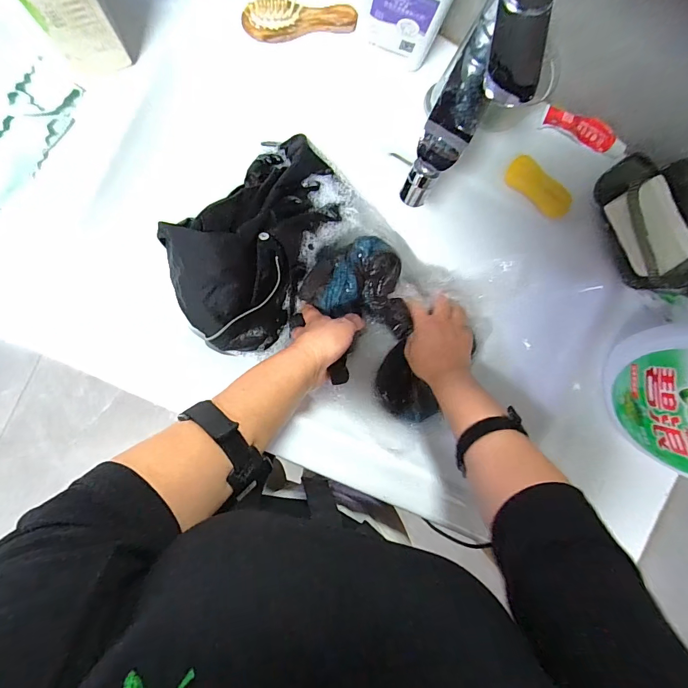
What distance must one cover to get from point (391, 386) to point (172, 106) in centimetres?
44.1

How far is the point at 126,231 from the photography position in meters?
0.451

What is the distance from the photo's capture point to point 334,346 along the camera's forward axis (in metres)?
0.405

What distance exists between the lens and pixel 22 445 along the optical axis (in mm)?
1169

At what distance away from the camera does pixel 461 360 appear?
19.51 inches

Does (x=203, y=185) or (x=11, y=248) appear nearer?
(x=11, y=248)

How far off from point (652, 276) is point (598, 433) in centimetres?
19.9

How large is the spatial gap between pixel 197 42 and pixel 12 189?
0.254m

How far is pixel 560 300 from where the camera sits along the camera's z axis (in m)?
0.513

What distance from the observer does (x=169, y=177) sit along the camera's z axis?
471 millimetres

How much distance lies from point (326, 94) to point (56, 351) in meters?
0.439

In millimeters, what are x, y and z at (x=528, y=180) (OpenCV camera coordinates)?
(220, -194, 465)

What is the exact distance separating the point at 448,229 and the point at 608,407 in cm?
30.8

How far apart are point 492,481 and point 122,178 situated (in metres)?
0.505

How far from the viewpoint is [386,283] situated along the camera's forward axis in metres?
0.538

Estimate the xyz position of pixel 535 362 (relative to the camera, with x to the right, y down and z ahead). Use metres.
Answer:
(0.260, 0.026, 0.528)

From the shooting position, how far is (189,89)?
45.4 centimetres

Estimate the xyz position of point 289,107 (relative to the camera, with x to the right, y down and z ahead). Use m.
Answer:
(-0.070, -0.306, 0.504)

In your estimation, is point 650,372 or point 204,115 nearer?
point 650,372

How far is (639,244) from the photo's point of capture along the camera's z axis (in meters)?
0.437

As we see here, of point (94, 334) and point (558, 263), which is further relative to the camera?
point (558, 263)
